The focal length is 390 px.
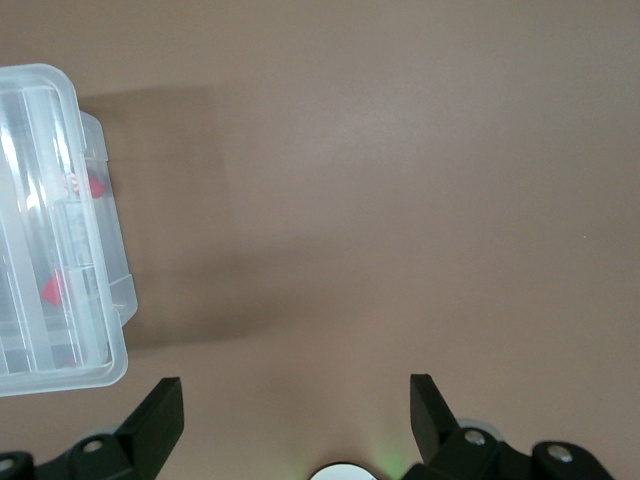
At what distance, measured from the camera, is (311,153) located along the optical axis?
619 millimetres

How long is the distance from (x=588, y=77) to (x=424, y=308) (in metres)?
0.45

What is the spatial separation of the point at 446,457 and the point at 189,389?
2.235 ft

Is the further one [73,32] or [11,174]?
[73,32]

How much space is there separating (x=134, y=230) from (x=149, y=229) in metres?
0.03

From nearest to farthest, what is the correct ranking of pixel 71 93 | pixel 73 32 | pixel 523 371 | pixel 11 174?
pixel 71 93
pixel 11 174
pixel 73 32
pixel 523 371

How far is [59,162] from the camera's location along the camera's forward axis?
0.47 metres

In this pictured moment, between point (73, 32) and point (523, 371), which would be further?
point (523, 371)

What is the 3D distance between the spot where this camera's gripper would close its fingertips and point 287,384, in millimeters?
559

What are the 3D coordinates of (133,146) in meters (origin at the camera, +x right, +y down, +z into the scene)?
(-0.304, -0.153, 0.618)

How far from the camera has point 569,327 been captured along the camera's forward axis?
0.67 metres

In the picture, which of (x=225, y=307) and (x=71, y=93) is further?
(x=225, y=307)

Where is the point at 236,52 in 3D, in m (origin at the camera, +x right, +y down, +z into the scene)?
(-0.133, -0.292, 0.594)

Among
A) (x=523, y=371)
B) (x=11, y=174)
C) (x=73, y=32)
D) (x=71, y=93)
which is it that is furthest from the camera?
(x=523, y=371)

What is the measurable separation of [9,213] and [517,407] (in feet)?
2.78

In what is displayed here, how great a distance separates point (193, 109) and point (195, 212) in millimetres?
163

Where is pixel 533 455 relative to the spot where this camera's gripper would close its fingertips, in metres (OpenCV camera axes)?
(0.065, -0.005, -0.066)

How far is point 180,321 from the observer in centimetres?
66.6

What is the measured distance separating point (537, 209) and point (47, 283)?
0.74m

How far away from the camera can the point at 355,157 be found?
62.0 cm

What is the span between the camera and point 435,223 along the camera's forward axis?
2.090ft

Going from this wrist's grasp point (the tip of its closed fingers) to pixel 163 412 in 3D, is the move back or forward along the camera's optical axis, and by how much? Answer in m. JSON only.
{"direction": "back", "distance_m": 0.032}

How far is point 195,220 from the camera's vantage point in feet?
2.09

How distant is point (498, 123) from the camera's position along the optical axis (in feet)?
2.00

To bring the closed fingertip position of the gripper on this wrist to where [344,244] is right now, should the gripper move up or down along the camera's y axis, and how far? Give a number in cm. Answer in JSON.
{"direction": "up", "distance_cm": 5.5}

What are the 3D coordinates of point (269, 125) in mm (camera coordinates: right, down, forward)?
(-84, -184, 612)

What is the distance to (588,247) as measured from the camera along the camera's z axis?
64.3 centimetres
